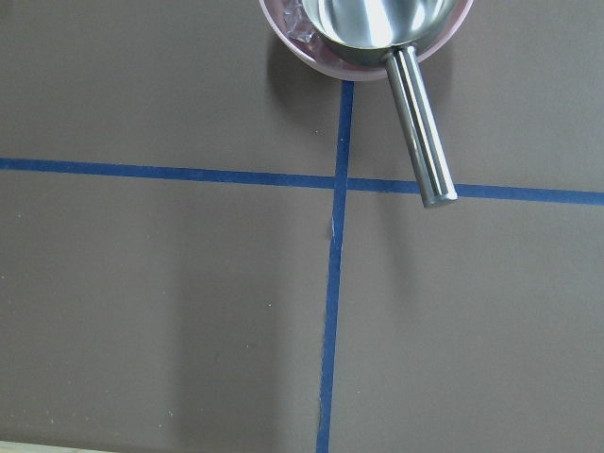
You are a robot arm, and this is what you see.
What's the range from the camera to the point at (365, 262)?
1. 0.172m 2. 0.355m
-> 2.
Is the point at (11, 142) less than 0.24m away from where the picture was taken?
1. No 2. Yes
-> 1.
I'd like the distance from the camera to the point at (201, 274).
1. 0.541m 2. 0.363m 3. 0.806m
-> 2.
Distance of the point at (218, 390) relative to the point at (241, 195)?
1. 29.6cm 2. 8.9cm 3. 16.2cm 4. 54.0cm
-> 3.
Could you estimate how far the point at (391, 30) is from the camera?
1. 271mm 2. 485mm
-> 1.
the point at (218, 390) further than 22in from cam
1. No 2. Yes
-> 1.
